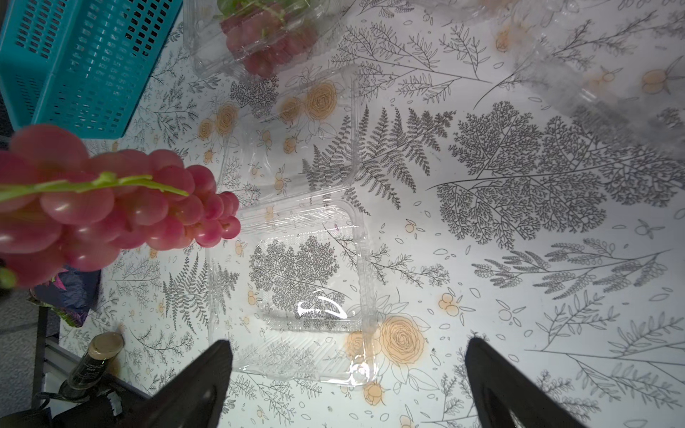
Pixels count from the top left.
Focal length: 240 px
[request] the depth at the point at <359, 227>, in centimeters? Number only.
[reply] 24
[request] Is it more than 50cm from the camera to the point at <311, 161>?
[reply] No.
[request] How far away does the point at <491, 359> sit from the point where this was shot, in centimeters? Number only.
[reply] 8
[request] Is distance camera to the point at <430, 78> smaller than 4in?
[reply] No.
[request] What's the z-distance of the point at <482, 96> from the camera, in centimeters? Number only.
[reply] 20
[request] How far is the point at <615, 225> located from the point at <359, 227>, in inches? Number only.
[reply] 7
